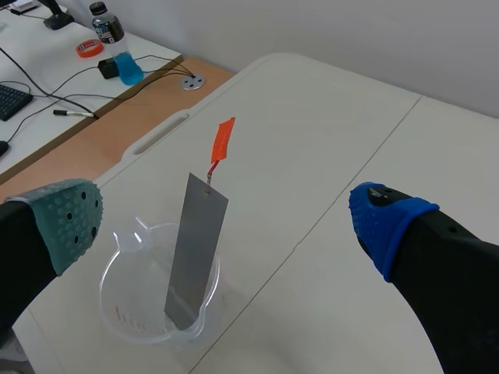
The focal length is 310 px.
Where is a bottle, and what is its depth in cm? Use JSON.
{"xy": [106, 23], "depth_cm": 78.7}
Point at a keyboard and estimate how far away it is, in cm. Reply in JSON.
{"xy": [14, 99], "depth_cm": 94.5}
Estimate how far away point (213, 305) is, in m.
0.293
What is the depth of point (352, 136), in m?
0.401
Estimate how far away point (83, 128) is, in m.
0.858
